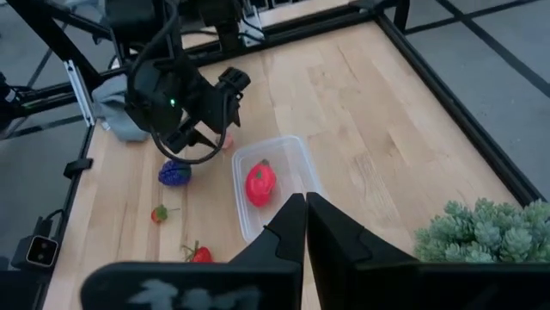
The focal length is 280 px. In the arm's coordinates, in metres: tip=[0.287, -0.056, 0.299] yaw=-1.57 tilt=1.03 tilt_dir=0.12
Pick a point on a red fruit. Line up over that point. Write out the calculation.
Red fruit: at (260, 183)
Spot straight below the gripper: below the image
Offset right in the image: about -0.084 m
Offset up in the image: about 0.176 m
Image right, in the arm's axes = (cos(yaw), sin(yaw)) = (cos(-1.57), sin(-1.57)) = (0.001, -1.000)
Image up, in the arm's axes = (-sin(yaw), cos(yaw)) = (1.000, 0.001)
Move = offset right * image right + offset up * image up = -0.084 * (0.001, -1.000) + 0.176 * (1.000, 0.001) = (0.176, 0.084) m
Goal = tip + move = (0.287, -0.056) + (0.176, 0.084) = (0.463, 0.028) m
Distance to move = sqrt(0.176^2 + 0.084^2) = 0.195 m
Lined up before the move (within 0.02 m)? 0.195 >= 0.02, so no
